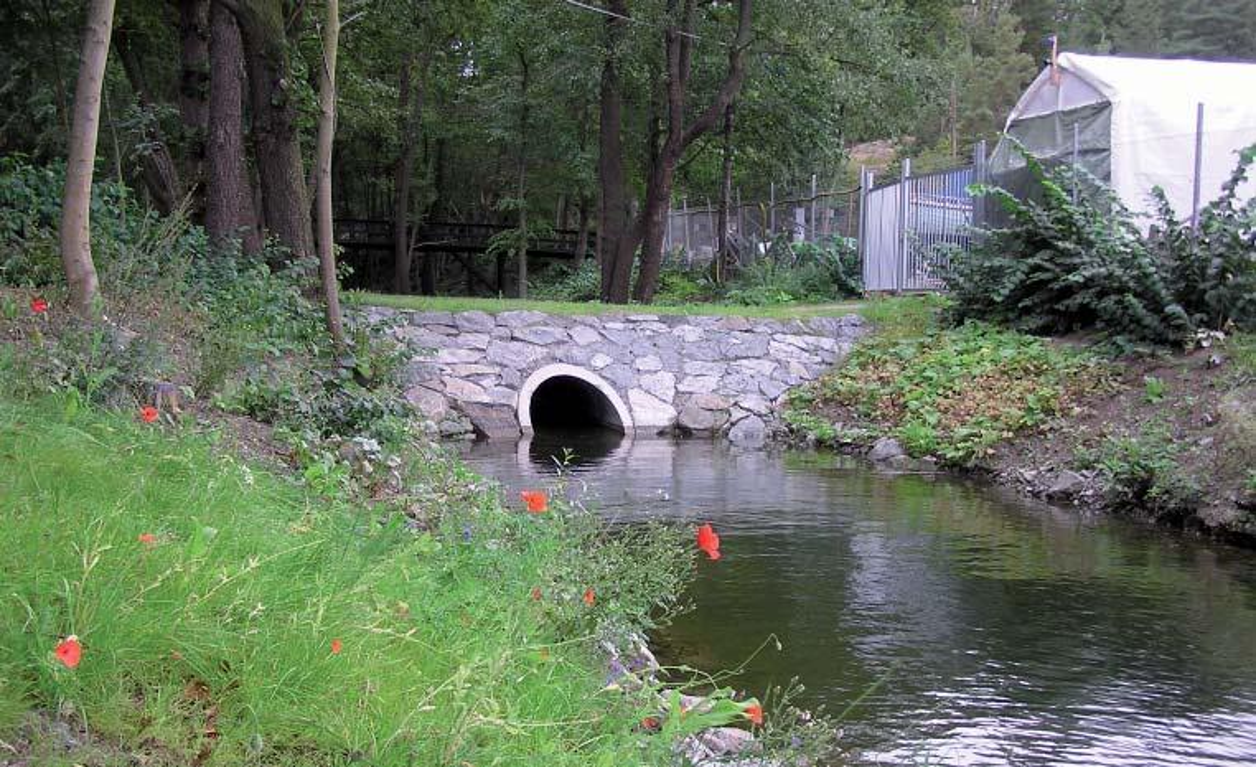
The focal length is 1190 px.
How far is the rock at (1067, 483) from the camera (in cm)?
1069.5
